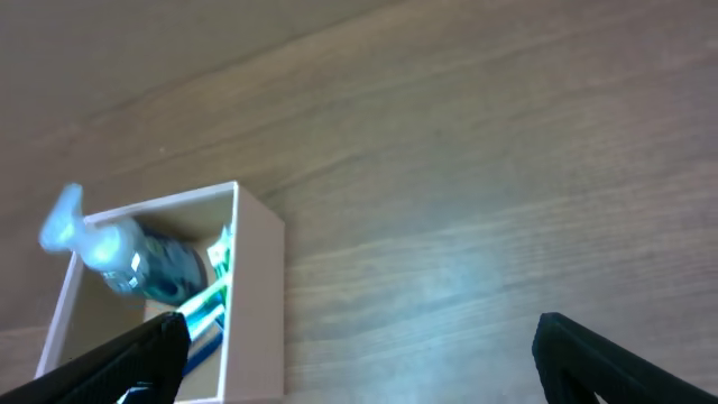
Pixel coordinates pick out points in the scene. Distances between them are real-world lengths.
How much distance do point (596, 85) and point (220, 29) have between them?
0.512 meters

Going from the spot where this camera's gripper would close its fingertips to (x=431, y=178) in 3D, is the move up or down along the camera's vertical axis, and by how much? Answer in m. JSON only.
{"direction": "up", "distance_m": 0.059}

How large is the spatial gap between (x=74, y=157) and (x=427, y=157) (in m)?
0.596

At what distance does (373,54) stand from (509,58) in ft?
0.605

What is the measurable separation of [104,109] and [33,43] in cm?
14.1

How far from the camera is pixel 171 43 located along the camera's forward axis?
55.7cm

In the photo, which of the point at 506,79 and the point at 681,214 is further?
the point at 506,79

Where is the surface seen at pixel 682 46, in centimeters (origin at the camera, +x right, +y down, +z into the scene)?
(35.6, -16.8, 39.4)

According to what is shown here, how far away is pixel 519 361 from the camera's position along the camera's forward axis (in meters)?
0.307

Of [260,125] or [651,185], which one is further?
[260,125]

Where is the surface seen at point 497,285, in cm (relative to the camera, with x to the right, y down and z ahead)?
(13.2, 7.9, 33.9)

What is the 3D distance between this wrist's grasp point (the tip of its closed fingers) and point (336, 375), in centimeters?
28.2

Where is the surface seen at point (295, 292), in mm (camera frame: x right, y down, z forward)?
(-65, 99, 393)

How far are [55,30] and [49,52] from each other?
4.4 cm

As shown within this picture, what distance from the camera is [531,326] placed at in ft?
1.039

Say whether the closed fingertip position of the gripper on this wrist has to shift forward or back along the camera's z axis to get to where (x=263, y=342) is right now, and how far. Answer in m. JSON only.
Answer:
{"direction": "forward", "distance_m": 0.234}

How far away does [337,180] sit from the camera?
44.2 centimetres

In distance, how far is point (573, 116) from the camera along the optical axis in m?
0.393

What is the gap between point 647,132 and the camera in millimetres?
362

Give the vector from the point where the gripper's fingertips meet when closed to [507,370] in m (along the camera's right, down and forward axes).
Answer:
(0.129, 0.110, 0.212)

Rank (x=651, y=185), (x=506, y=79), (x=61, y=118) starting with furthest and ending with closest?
(x=61, y=118), (x=506, y=79), (x=651, y=185)

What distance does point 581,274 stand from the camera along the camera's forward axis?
323 mm

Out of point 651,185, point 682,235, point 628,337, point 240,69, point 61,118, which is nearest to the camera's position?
point 628,337

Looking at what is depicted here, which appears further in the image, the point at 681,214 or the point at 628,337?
the point at 681,214

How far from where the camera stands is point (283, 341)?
371mm

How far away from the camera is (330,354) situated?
354mm

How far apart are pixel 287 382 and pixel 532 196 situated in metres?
0.304
